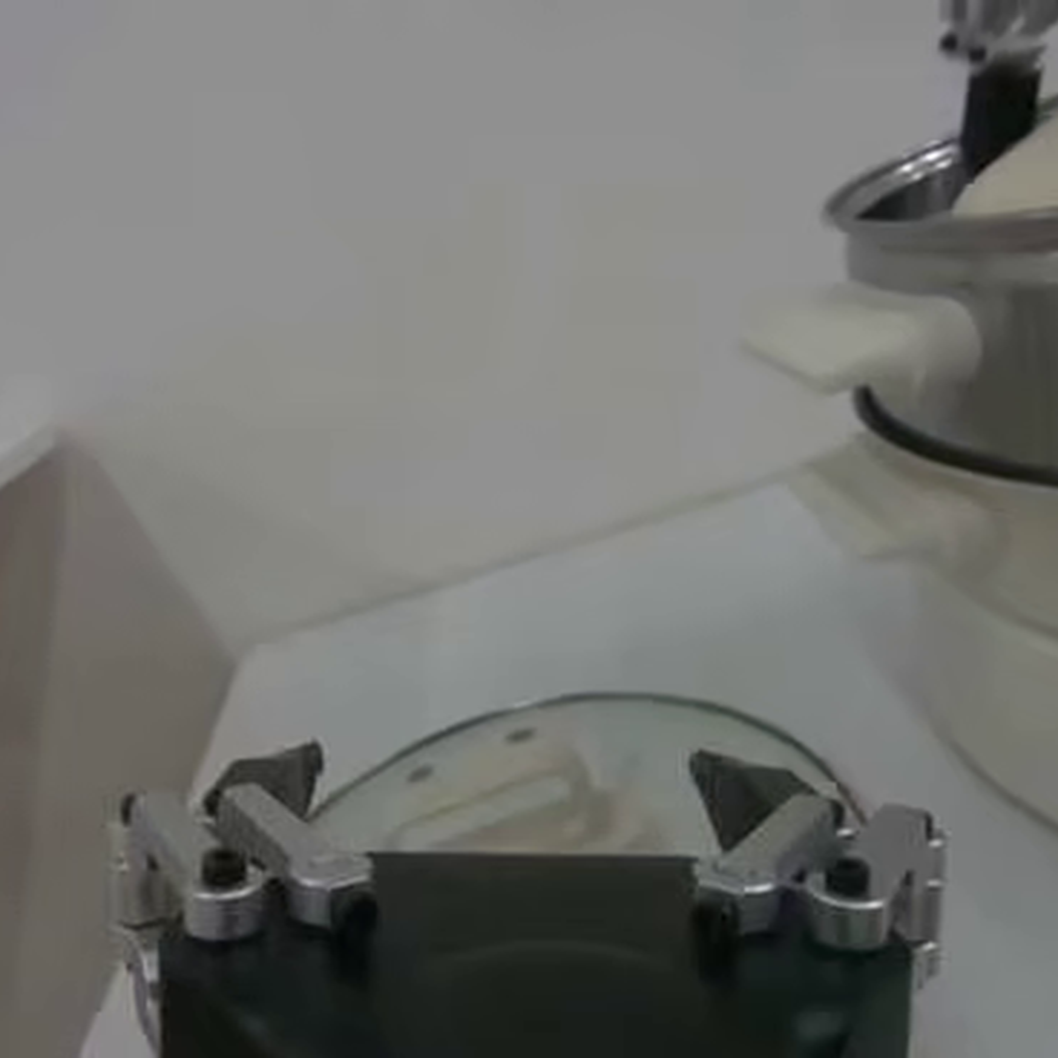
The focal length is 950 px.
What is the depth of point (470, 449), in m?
0.660
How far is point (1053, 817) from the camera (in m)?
0.323
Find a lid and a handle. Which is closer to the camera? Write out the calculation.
Lid: pixel (556, 777), depth: about 36.1 cm
Handle: pixel (861, 334), depth: about 27.6 cm
Depths: 27.6 < 36.1
Answer: handle
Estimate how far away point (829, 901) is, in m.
0.145
